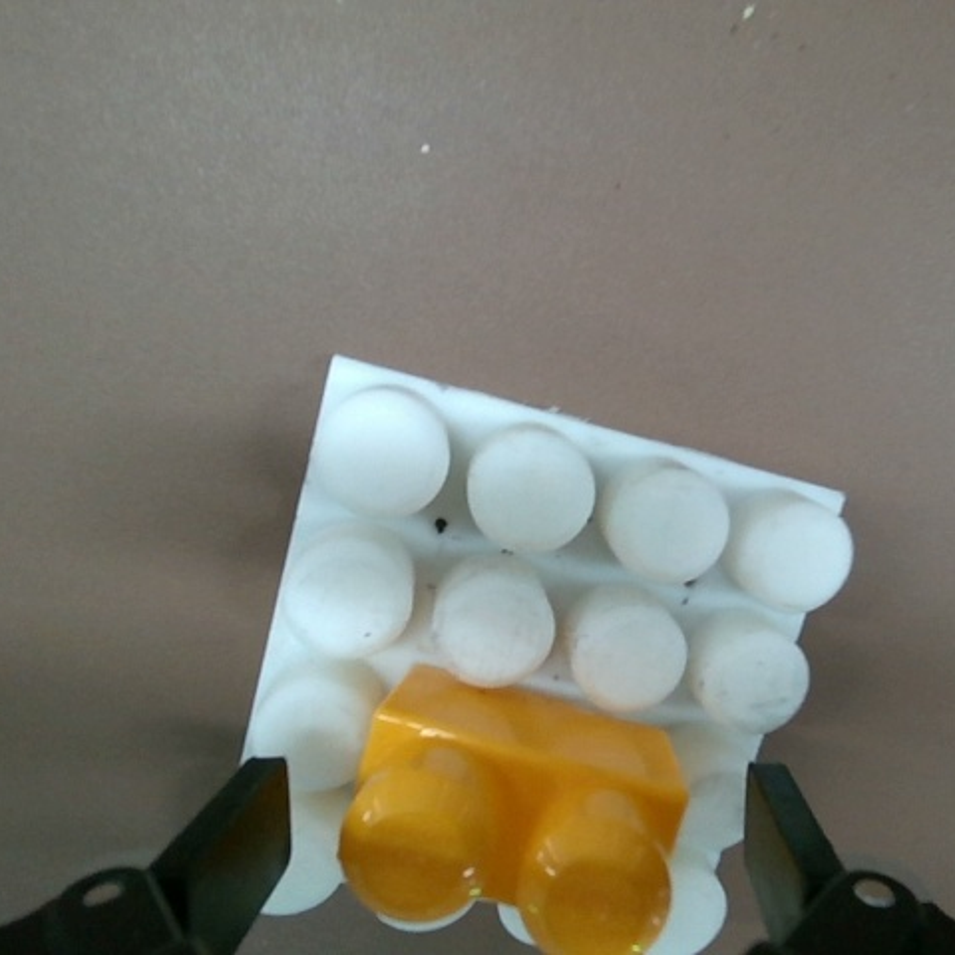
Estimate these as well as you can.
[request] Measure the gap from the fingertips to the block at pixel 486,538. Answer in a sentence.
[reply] The block at pixel 486,538 is 5.3 centimetres away.
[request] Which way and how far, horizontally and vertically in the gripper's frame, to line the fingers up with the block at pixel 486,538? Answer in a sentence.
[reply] It's 0.9 centimetres to the left and 4.9 centimetres up.
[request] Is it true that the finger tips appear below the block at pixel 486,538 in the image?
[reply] Yes.
